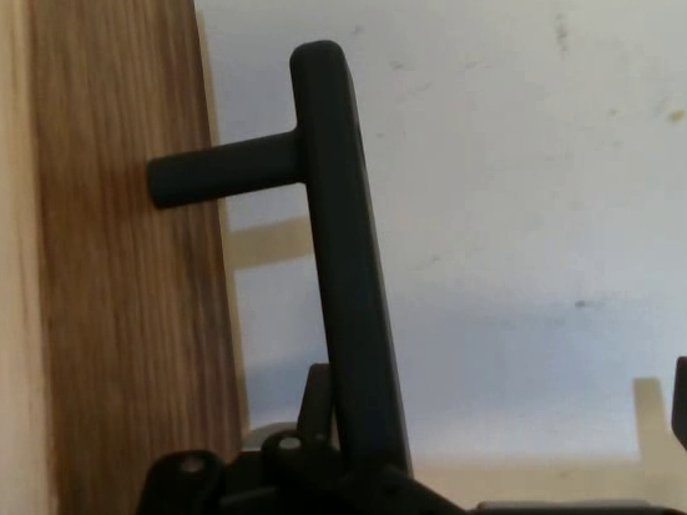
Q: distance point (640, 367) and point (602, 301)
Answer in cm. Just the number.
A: 2.2
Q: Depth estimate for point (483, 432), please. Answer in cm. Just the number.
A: 23.2
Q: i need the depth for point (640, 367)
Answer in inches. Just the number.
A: 8.9
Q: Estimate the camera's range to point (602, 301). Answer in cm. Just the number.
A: 23.3
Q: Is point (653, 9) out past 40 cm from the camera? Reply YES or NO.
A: NO
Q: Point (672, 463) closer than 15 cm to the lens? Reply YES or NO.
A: NO
